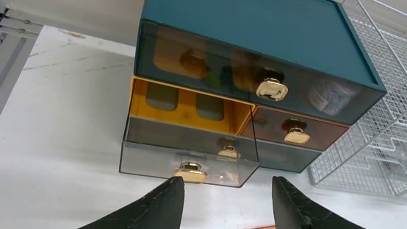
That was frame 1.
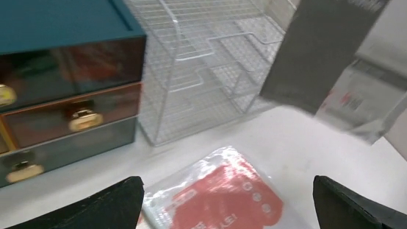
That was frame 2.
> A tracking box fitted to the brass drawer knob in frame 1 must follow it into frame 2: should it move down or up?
up
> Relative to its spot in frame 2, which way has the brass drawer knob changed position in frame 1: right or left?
right
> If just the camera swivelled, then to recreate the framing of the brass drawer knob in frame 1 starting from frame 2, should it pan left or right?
left
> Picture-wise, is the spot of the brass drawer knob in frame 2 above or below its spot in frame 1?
above
